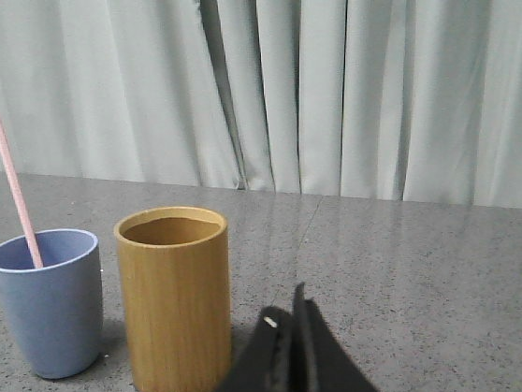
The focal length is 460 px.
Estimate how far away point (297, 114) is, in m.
0.799
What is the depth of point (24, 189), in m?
0.853
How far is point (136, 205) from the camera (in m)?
0.771
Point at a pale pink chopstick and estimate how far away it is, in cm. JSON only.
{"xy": [13, 175], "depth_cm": 38.0}
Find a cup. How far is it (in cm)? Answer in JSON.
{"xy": [52, 306], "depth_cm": 34.5}
